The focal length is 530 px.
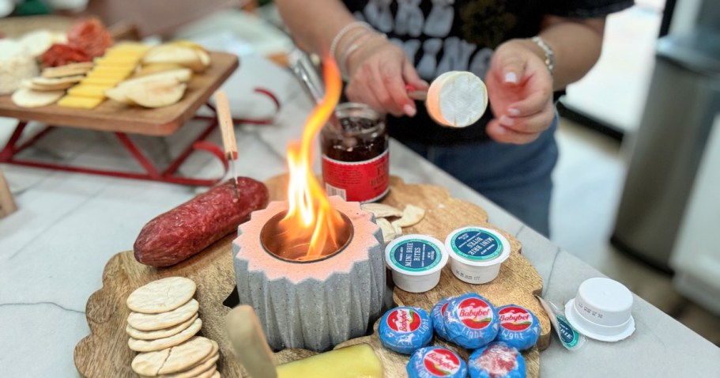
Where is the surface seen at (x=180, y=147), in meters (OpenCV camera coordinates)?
(-0.38, -0.09, 1.13)

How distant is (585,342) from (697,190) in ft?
3.23

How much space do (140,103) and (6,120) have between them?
54cm

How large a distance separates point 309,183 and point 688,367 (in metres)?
0.49

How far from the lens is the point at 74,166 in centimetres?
107

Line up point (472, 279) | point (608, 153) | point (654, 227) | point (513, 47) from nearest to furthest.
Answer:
point (472, 279)
point (513, 47)
point (654, 227)
point (608, 153)

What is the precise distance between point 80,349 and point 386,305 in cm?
38

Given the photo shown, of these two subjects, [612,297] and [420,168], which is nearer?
[612,297]

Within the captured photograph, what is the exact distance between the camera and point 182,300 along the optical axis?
0.66m

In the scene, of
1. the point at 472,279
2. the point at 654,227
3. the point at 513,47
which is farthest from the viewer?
the point at 654,227

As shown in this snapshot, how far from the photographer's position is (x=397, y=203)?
87 centimetres

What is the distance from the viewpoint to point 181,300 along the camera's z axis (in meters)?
0.66

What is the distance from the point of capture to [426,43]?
39.3 inches

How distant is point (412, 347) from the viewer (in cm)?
60

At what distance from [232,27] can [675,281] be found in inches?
75.5

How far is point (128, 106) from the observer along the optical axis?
0.96 m

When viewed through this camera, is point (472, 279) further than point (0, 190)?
No

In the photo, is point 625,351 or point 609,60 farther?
point 609,60

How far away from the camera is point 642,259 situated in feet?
5.67

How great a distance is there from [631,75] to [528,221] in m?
1.84

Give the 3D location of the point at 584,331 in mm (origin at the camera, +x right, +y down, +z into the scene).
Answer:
(270, 172, 642)

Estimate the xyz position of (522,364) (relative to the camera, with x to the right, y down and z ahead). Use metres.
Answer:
(0.17, 0.19, 0.56)

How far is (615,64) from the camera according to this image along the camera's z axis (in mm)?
2623
